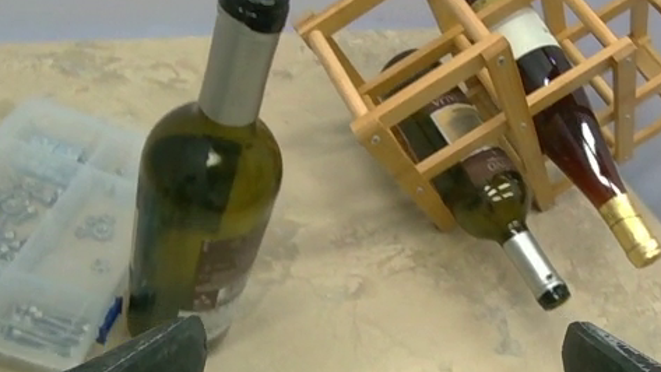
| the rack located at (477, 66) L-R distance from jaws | right 53 mm |
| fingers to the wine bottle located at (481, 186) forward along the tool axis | 308 mm |
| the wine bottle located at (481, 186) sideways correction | right 68 mm |
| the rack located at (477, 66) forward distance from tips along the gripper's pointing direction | 294 mm |
